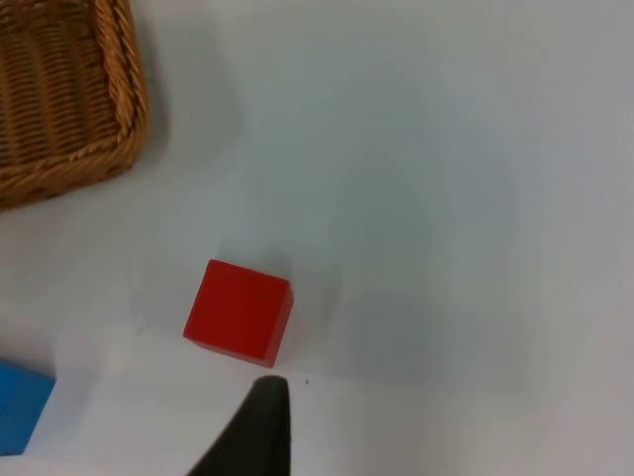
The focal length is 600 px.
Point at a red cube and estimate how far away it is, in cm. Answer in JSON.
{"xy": [239, 317], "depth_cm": 34.3}
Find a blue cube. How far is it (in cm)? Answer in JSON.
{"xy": [25, 389], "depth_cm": 35.1}
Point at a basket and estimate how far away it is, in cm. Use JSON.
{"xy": [73, 98], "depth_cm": 43.0}
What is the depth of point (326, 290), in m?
0.40
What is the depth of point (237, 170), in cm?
42.6
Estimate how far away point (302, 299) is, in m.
0.40
